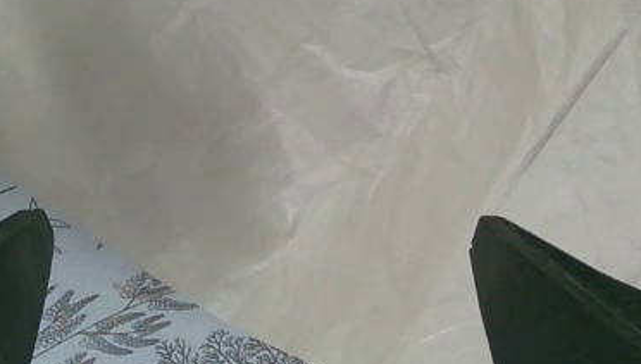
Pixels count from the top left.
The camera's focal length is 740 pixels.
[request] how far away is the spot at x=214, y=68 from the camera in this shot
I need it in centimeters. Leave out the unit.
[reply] 21.1
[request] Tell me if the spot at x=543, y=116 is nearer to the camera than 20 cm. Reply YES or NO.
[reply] NO
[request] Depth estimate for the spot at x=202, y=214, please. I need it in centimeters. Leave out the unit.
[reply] 21.5
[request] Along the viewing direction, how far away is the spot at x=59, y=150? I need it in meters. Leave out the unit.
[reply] 0.203
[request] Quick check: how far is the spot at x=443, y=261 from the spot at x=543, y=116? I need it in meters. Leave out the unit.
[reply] 0.066
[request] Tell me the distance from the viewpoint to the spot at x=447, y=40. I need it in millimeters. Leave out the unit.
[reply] 246
